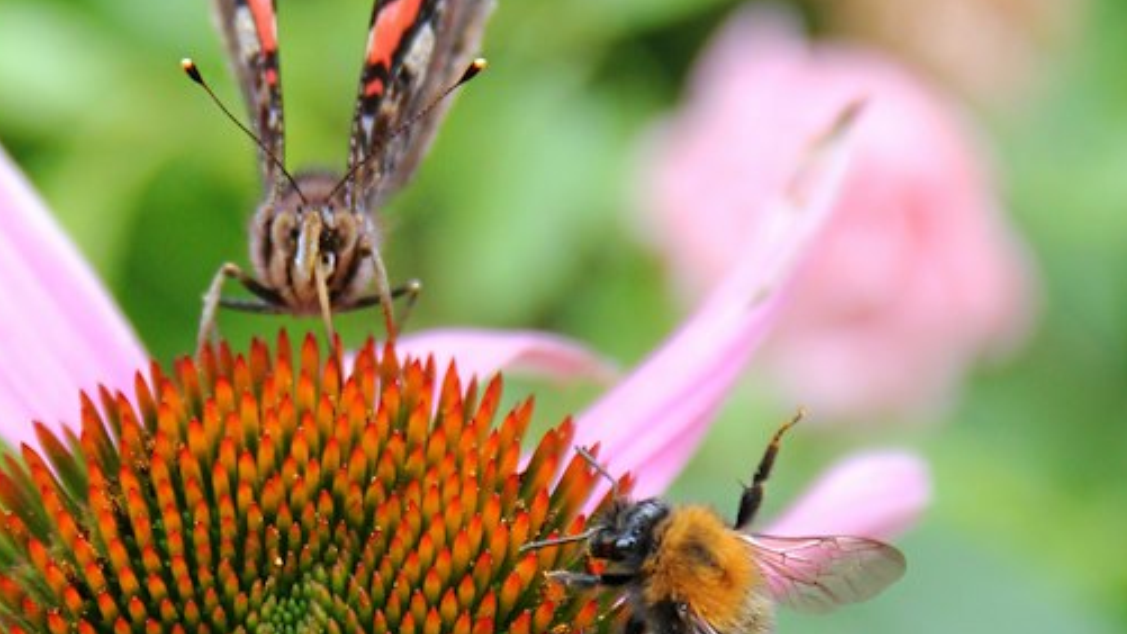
The distance between the lens and the butterfly is 201 millimetres.
Looking through the camera, the blurred pink flower bud at (x=882, y=230) is about 291 millimetres away.
Between the spot at pixel (x=457, y=502) and the spot at pixel (x=968, y=630), the greater distance from the camera belongs to the spot at pixel (x=968, y=630).
